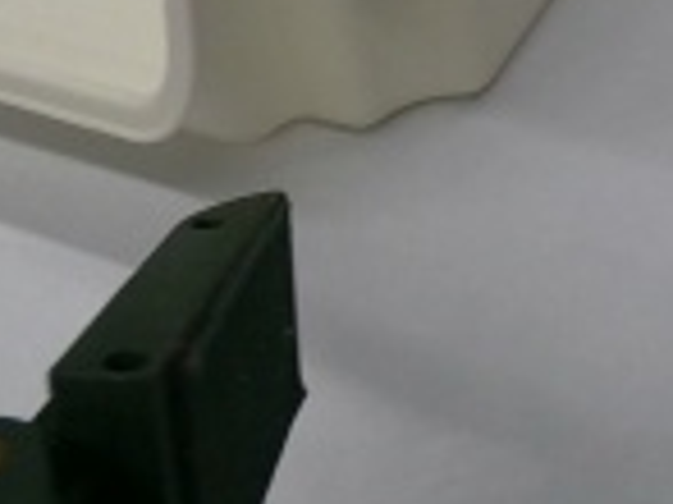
Tell me which of the point at [377, 29] and the point at [66, 158] sits nearer to the lens. The point at [377, 29]
How far away from the viewer does the point at [48, 272] sit (metres)? Approximately 0.174 m
Taking depth into account, what's the distance between the point at [377, 29] and the point at [533, 290] (metres)? Approximately 0.049 m
If you measured from the camera, how much farther would the point at [89, 48] be than the point at [533, 290] (metres)? Approximately 0.063 m
Where along the depth axis is the point at [537, 378], counting from the camera (metres)? Approximately 0.140 m
